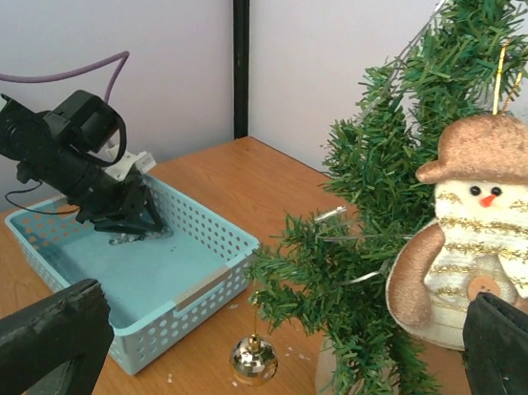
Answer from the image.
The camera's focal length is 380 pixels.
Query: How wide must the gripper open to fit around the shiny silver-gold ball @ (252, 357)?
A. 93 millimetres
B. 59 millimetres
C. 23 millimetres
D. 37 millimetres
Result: D
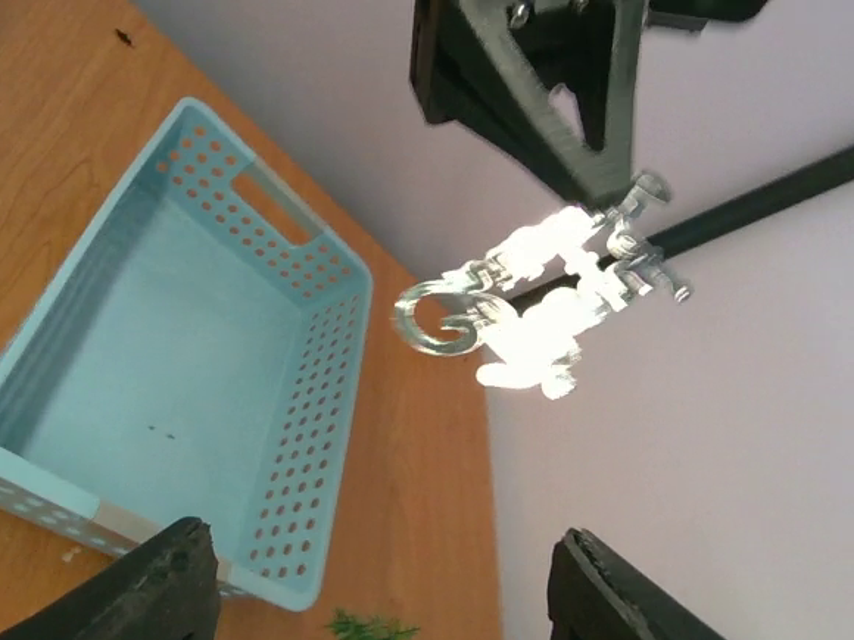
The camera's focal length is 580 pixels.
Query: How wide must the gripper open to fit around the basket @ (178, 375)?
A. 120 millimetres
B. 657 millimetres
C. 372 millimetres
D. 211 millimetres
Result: D
